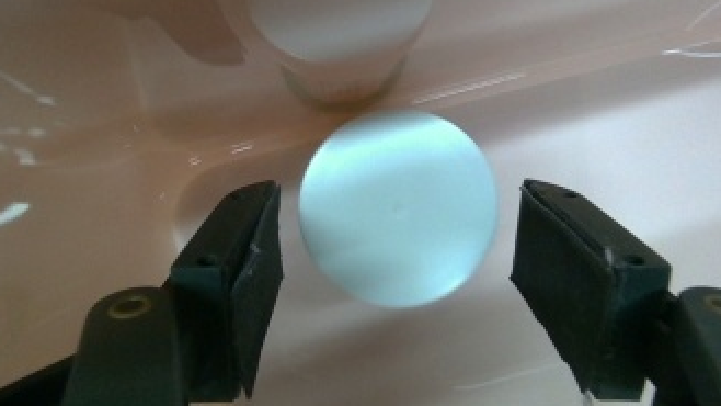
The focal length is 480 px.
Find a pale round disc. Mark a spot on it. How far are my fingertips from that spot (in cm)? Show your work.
Where the fingertips would meet: pixel (393, 218), depth ≈ 11.4 cm
Pale round disc: pixel (397, 207), depth ≈ 9.7 cm
Ahead = object depth − fingertip depth = 9.7 − 11.4 = -1.7 cm
Right of the fingertips ≈ -0.1 cm
Down from the fingertips ≈ -0.3 cm
Straight-line distance = √(ahead² + right² + down²) = √((-1.7)² + (-0.1)² + (-0.3)²) = 1.7 cm
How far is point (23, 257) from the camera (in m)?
0.14
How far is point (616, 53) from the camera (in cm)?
15.3
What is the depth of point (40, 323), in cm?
14.6
